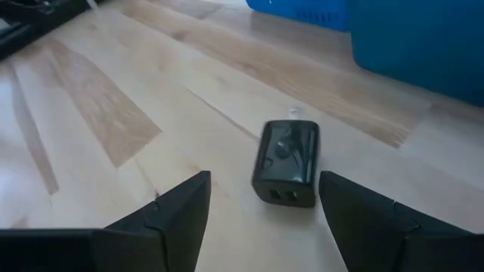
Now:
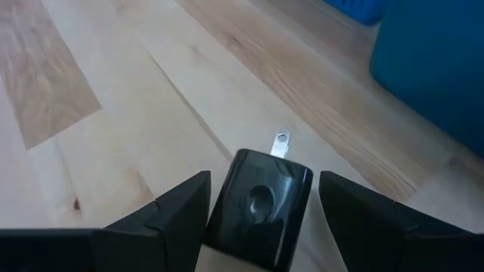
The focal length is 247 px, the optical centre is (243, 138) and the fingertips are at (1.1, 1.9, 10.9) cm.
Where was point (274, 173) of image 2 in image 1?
[292, 130]
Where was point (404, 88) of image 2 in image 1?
[381, 64]
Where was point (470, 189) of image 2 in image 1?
[454, 124]
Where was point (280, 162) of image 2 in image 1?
[295, 123]
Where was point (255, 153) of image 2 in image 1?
[277, 122]
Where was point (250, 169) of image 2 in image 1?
[276, 132]
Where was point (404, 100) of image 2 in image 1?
[385, 73]
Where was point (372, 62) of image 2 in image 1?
[354, 54]
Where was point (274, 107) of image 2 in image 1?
[287, 102]
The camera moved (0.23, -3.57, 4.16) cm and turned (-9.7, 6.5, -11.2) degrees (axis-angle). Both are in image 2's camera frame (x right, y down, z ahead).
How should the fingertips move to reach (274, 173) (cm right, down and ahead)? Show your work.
In image 1: (292, 130)
Lens distortion: small
Without the rotation = (292, 130) rotated by (9.7, -6.5, 11.2) degrees = (269, 95)
Parallax in y = 95 - 173 = -78 px
Pixels from centre = 95 - 138 = -43 px
Depth = (focal length * move down - pixels from centre * move ahead) / parallax = (247 * (-3.57) - (-43) * 4.16) / (-78) = (-881.79 - (-178.88)) / (-78) = -702.91 / (-78) = 9.0 cm
Right of the camera = (x - centre x) * depth / focal length = (274 - 243) * 9.0 / 247 = 1.1 cm
Down from the camera = (y - centre y) * depth / focal length = (173 - 138) * 9.0 / 247 = 1.3 cm
Offset = (right, down, depth) - fingertips = (1.1, 1.3, 9.0) - (1.1, 1.9, 10.9) = (0.0, -0.6, -1.9) cm
Would closing now pinch that exact spot? maybe
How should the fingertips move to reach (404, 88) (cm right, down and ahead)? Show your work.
In image 1: (381, 64)
Lens distortion: small
Without the rotation = (381, 64) rotated by (9.7, -6.5, 11.2) degrees = (368, 48)
Parallax in y = 48 - 88 = -40 px
Pixels from centre = 48 - 138 = -90 px
Depth = (focal length * move down - pixels from centre * move ahead) / parallax = (247 * (-3.57) - (-90) * 4.16) / (-40) = (-881.79 - (-374.4)) / (-40) = -507.39 / (-40) = 12.7 cm
Right of the camera = (x - centre x) * depth / focal length = (404 - 243) * 12.7 / 247 = 8.3 cm
Down from the camera = (y - centre y) * depth / focal length = (88 - 138) * 12.7 / 247 = -2.6 cm
Offset = (right, down, depth) - fingertips = (8.3, -2.6, 12.7) - (1.1, 1.9, 10.9) = (7.2, -4.5, 1.8) cm
Would closing now pinch that exact spot? no
